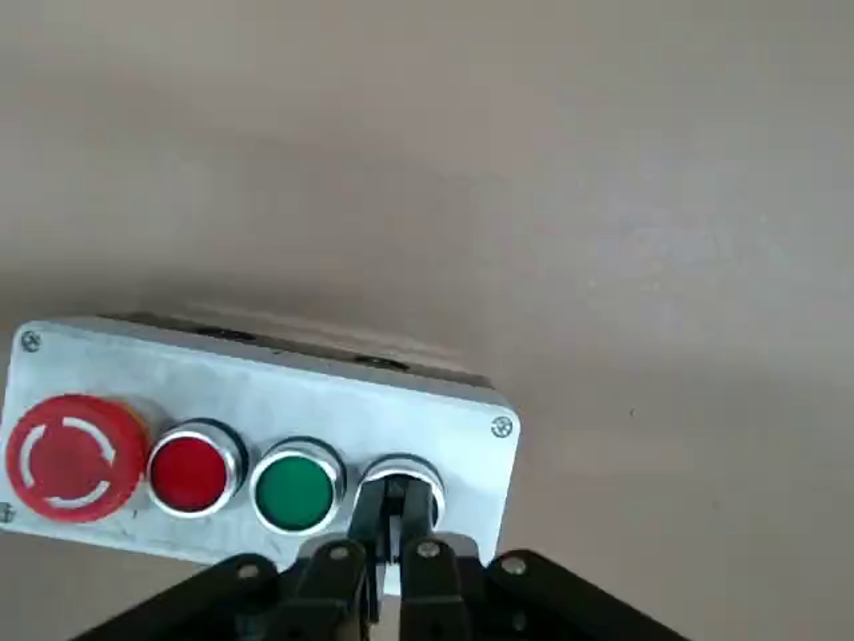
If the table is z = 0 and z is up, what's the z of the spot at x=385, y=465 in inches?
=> ~2.9 inches
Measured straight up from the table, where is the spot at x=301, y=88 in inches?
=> ~0.0 inches
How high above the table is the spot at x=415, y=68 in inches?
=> ~0.0 inches
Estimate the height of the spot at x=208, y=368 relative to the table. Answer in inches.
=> ~2.7 inches
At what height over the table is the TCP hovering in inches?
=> ~3.2 inches
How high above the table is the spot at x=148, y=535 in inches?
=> ~2.6 inches
